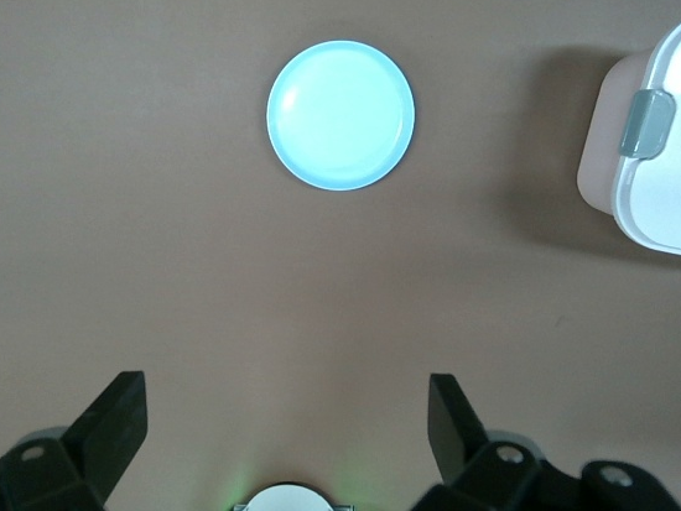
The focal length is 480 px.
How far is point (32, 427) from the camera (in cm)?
72.7
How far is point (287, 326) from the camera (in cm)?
68.1
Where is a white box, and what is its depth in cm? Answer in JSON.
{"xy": [671, 196], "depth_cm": 47.2}
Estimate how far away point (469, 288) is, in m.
0.661
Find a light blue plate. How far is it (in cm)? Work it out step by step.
Pixel: (339, 116)
Opposite edges: (341, 41), (341, 191)
Size in pixels = 191 − 41 = 150 px
Actual size ≈ 18.6 cm
Depth = focal length × actual size / size in pixels = 480 × 18.6 / 150 = 59.5 cm
